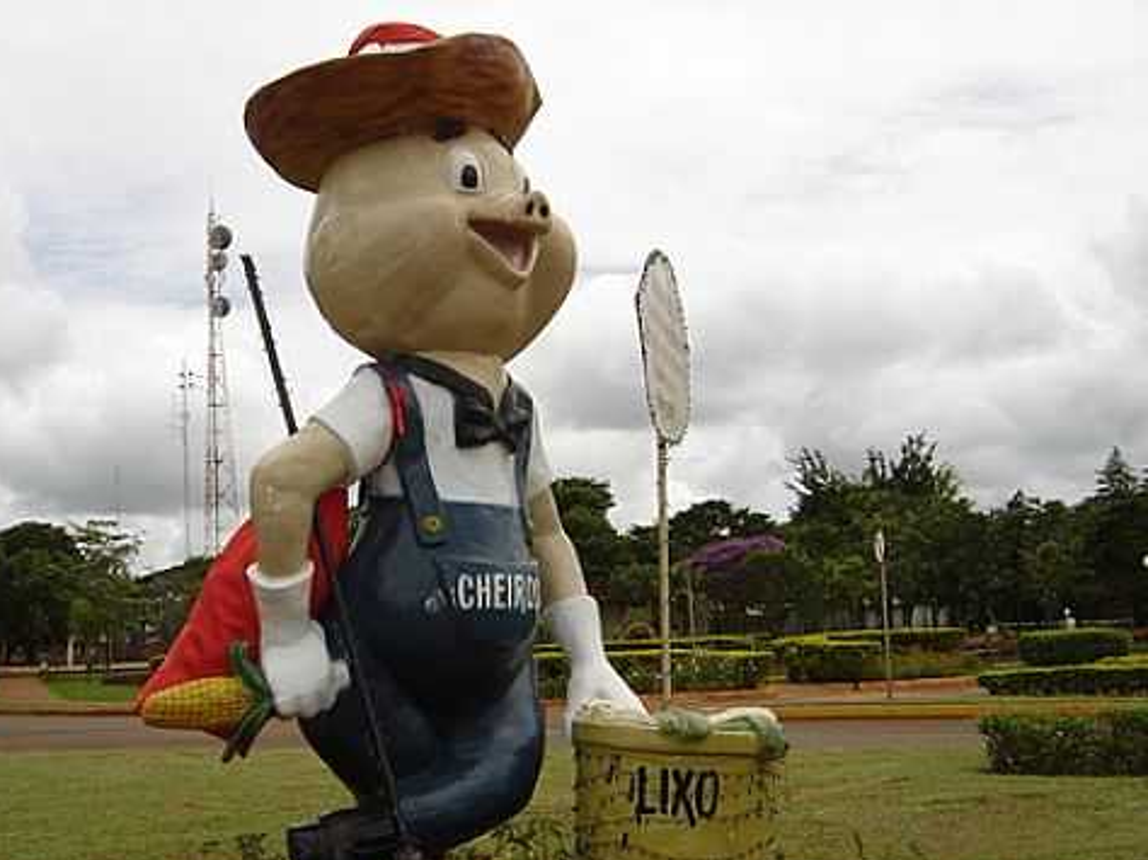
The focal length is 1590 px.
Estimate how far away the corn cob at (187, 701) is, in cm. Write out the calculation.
Edges: (143, 697), (248, 708)
Real size ≈ 30.7 cm
Apparent size = √((248 − 143)² + (708 − 697)²) = 106 px
Distance = focal length × real size / apparent size = 1590 × 30.7 / 106 = 460.5 cm
